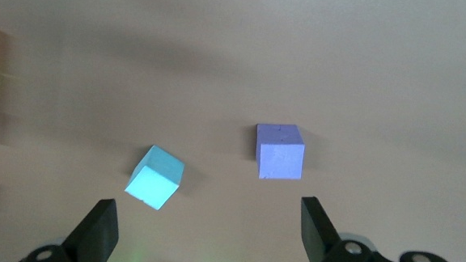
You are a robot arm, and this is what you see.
fingertip approach offset of the purple block seen at (280, 145): 271 mm
approach-axis distance from fingertips to the light blue cube seen at (156, 179): 290 mm
the purple block seen at (280, 145) lateral side relative to the gripper: Right
fingertip-to-light blue cube seen at (156, 179) lateral offset: Left by 97 mm
